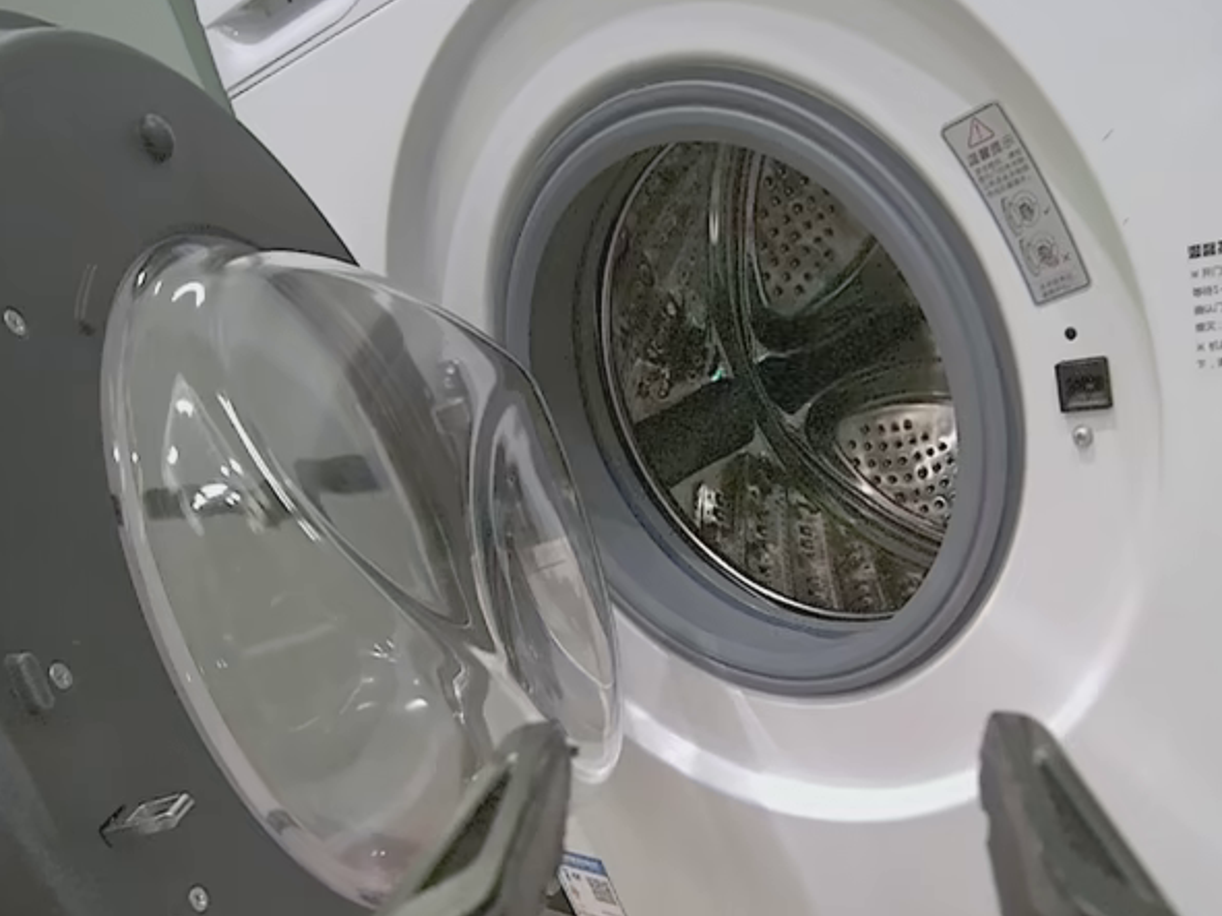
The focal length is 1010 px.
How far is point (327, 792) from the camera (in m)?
0.320
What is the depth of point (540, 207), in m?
0.552
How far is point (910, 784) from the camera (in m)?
0.603
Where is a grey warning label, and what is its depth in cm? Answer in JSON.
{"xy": [983, 137], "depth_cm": 40.8}
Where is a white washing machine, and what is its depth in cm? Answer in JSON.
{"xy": [881, 143], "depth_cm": 43.6}
